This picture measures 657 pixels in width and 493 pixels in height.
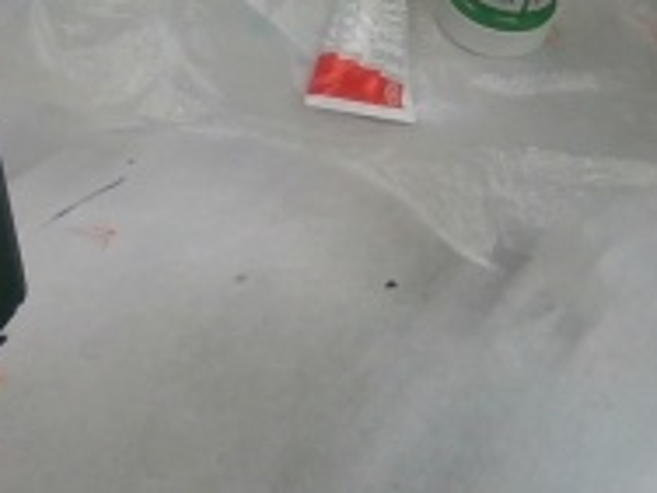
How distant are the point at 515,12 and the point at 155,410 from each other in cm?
16.4

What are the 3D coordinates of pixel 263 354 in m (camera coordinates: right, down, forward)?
(-0.015, 0.026, 0.184)

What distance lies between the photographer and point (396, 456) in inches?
6.85

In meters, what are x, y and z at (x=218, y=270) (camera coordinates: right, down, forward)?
(-0.028, 0.006, 0.196)

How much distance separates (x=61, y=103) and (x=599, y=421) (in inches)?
6.69

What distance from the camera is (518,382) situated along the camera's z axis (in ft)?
0.615

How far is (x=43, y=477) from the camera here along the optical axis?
0.538ft

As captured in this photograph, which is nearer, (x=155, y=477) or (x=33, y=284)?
(x=155, y=477)

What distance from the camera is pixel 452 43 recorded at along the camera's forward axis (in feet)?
0.825

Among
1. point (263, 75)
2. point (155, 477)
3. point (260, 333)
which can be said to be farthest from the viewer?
point (263, 75)

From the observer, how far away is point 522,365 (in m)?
0.190

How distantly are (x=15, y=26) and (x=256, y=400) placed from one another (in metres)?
0.143

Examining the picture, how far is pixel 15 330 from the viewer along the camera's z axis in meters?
0.181

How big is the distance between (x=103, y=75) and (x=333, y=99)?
0.070 m

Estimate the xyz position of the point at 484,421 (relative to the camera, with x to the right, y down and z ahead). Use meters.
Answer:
(0.037, 0.041, 0.181)

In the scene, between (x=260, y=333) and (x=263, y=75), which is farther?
(x=263, y=75)

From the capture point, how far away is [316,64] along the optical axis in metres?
0.234

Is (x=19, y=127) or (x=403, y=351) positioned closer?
(x=403, y=351)

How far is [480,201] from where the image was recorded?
217 millimetres

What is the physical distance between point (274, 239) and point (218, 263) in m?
0.016

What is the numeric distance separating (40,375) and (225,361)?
41mm

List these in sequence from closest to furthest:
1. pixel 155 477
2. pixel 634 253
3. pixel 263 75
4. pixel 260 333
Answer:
1. pixel 155 477
2. pixel 260 333
3. pixel 634 253
4. pixel 263 75

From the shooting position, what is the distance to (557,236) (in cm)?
21.4
